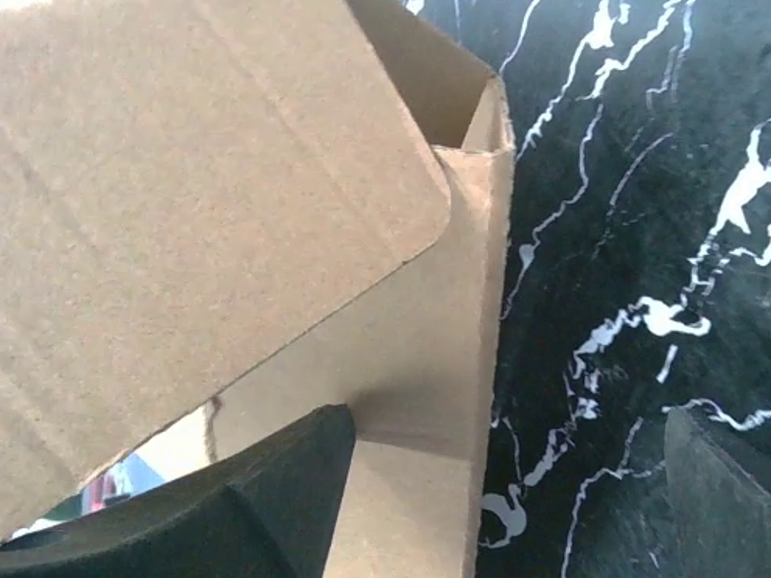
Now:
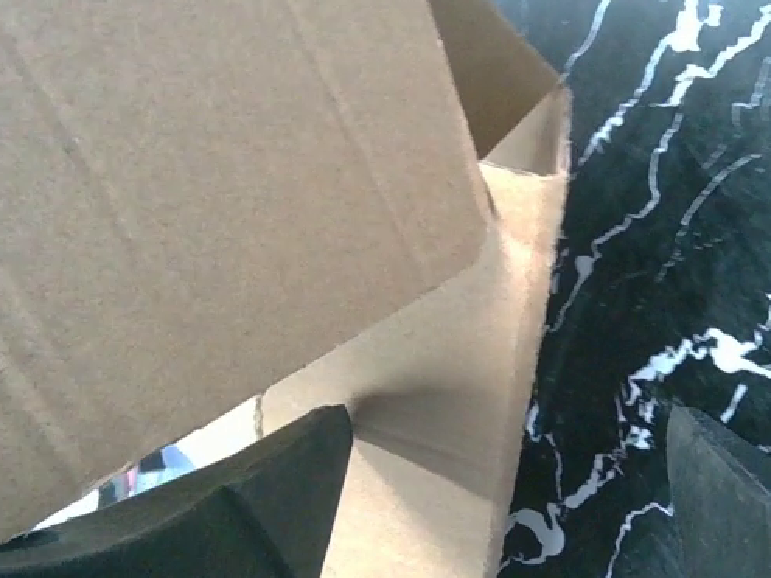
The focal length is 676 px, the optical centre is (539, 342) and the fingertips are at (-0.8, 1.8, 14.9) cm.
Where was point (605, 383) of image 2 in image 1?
[553, 361]
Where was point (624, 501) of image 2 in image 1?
[578, 471]
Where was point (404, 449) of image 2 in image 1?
[384, 441]
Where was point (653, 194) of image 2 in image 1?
[583, 180]
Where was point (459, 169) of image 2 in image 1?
[410, 153]
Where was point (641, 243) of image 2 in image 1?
[575, 226]
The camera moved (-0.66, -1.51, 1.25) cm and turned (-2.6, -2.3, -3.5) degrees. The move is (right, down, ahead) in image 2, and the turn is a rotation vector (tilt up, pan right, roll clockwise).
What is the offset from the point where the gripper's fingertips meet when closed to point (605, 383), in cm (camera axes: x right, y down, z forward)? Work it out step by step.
Same point in image 1: (553, 361)
Lens distortion: small
With the camera's turn undone = (553, 361) rotated by (2.6, 2.3, 3.5) degrees = (580, 332)
Shift in y = 332 - 383 = -51 px
Pixels from centre = 332 - 342 = -10 px
Depth = (focal length · move down - pixels from centre · move ahead) / shift = (676 · (-1.51) - (-10) · 1.25) / (-51) = (-1020.76 - (-12.5)) / (-51) = -1008.26 / (-51) = 19.8 cm
Right of the camera = (x - centre x) · depth / focal length = (605 - 539) · 19.8 / 676 = 1.9 cm
Down from the camera = (y - centre y) · depth / focal length = (383 - 342) · 19.8 / 676 = 1.2 cm
From the fingertips = (right, down, depth) - fingertips = (1.9, 1.2, 19.8) - (-0.8, 1.8, 14.9) = (2.7, -0.6, 4.9) cm
Between the fingers? no
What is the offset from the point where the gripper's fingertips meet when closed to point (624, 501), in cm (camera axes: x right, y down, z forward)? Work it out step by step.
Same point in image 1: (578, 471)
Lens distortion: small
With the camera's turn undone = (578, 471) rotated by (2.6, 2.3, 3.5) degrees = (598, 443)
Shift in y = 443 - 501 = -58 px
Pixels from centre = 443 - 342 = 101 px
Depth = (focal length · move down - pixels from centre · move ahead) / shift = (676 · (-1.51) - 101 · 1.25) / (-58) = (-1020.76 - 126.25) / (-58) = -1147.01 / (-58) = 19.8 cm
Right of the camera = (x - centre x) · depth / focal length = (624 - 539) · 19.8 / 676 = 2.5 cm
Down from the camera = (y - centre y) · depth / focal length = (501 - 342) · 19.8 / 676 = 4.7 cm
From the fingertips = (right, down, depth) - fingertips = (2.5, 4.7, 19.8) - (-0.8, 1.8, 14.9) = (3.3, 2.9, 4.9) cm
Between the fingers? no
